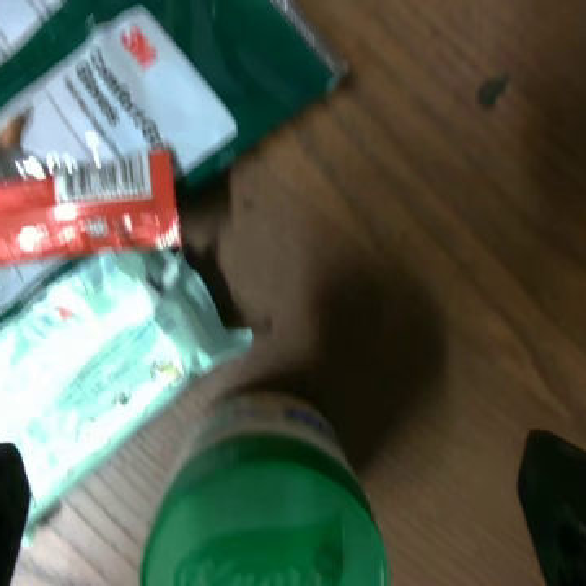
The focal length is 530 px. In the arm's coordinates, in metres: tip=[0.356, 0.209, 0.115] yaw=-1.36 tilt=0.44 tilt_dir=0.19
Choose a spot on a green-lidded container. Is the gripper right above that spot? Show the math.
Green-lidded container: pixel (264, 521)
Spot straight below the gripper: (260, 378)
Offset right in the picture ≈ 0.001 m
Offset up in the picture ≈ -0.024 m
Picture right, in the arm's axes = (cos(yaw), sin(yaw)) = (cos(-1.36), sin(-1.36)) = (0.209, -0.978)
Picture up, in the arm's axes = (-sin(yaw), cos(yaw)) = (0.978, 0.209)
Move = offset right * picture right + offset up * picture up = 0.001 * (0.209, -0.978) + (-0.024) * (0.978, 0.209) = (-0.023, -0.006) m
Goal = tip + move = (0.356, 0.209) + (-0.023, -0.006) = (0.333, 0.203) m
Distance to move = sqrt((-0.023)^2 + (-0.006)^2) = 0.024 m
Lined up (within 0.02 m)? 0.024 >= 0.02, so no
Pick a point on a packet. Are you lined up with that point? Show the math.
Packet: pixel (65, 380)
Spot straight below the gripper: (260, 378)
Offset right in the picture ≈ -0.072 m
Offset up in the picture ≈ 0.003 m
Picture right, in the arm's axes = (cos(yaw), sin(yaw)) = (cos(-1.36), sin(-1.36)) = (0.209, -0.978)
Picture up, in the arm's axes = (-sin(yaw), cos(yaw)) = (0.978, 0.209)
Move = offset right * picture right + offset up * picture up = -0.072 * (0.209, -0.978) + 0.003 * (0.978, 0.209) = (-0.012, 0.071) m
Goal = tip + move = (0.356, 0.209) + (-0.012, 0.071) = (0.344, 0.280) m
Distance to move = sqrt((-0.012)^2 + 0.071^2) = 0.072 m
Lined up (within 0.02 m)? 0.072 >= 0.02, so no
